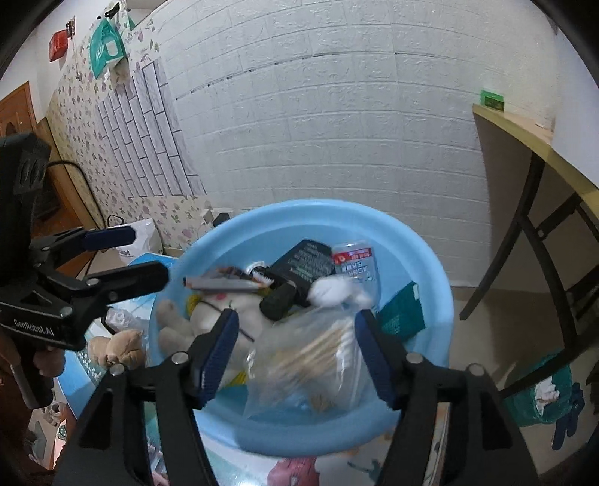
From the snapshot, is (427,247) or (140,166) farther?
(140,166)

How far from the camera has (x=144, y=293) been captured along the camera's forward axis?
0.350ft

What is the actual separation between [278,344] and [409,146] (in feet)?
1.864

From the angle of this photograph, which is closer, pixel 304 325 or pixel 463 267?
pixel 304 325

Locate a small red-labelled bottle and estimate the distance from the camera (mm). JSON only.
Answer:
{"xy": [354, 260], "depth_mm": 229}

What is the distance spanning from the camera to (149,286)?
109 millimetres

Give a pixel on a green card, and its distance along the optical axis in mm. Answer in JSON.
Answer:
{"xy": [403, 314], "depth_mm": 174}

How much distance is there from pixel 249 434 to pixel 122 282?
10.7 centimetres

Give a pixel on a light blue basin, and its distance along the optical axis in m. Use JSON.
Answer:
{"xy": [431, 269], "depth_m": 0.164}

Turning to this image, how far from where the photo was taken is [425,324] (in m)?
0.145

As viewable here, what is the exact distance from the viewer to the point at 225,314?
0.109 meters

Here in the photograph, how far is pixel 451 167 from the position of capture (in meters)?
0.479

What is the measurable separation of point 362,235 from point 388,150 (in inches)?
16.06

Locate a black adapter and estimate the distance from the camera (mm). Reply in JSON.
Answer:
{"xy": [307, 262], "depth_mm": 237}

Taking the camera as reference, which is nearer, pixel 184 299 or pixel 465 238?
pixel 184 299

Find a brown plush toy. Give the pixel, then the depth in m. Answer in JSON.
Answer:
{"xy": [116, 348], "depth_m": 0.200}

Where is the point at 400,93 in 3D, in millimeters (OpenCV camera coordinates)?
(243, -375, 405)

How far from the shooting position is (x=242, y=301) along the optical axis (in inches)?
7.50

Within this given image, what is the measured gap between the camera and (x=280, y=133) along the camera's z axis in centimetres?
58.4

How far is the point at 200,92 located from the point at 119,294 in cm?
71.4

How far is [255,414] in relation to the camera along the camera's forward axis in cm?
12.4

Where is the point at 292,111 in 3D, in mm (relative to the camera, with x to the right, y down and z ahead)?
(-11, -374, 526)
